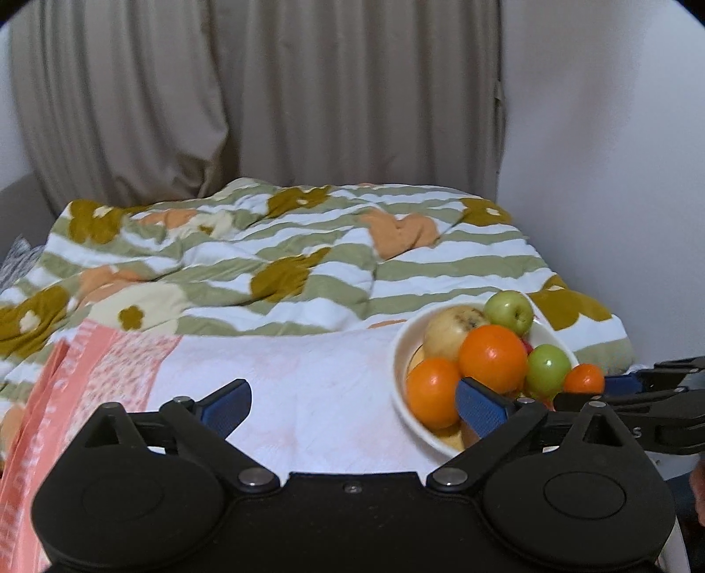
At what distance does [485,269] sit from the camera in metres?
0.773

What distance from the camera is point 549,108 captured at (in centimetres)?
78.2

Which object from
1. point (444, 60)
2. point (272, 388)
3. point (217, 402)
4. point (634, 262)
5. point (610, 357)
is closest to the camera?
point (217, 402)

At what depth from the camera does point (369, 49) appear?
0.964 meters

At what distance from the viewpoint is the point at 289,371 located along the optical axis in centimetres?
33.1

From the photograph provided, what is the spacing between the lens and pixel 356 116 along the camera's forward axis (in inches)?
45.32

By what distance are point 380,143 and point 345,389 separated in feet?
3.981

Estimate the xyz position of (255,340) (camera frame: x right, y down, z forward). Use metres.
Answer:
(-0.118, 0.040, 0.387)

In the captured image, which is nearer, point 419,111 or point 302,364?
point 302,364

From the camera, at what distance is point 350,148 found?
1.256m

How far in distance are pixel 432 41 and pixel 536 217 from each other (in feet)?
2.644

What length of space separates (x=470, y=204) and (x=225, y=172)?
98.0cm

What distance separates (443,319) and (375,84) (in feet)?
3.868

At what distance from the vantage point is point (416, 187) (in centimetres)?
119.5

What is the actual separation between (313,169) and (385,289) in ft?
2.703

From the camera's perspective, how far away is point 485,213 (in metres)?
1.008

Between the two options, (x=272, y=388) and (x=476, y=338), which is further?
(x=272, y=388)

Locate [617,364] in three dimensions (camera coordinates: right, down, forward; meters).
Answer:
(0.483, 0.104, 0.449)

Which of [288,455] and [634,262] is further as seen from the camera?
[634,262]

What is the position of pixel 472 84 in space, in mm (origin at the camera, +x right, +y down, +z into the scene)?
(492, -917, 1060)

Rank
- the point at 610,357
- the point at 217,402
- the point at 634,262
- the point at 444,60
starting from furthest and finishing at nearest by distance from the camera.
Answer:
the point at 444,60 → the point at 634,262 → the point at 610,357 → the point at 217,402

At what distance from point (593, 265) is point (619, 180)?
0.878ft

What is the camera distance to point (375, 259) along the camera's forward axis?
817mm
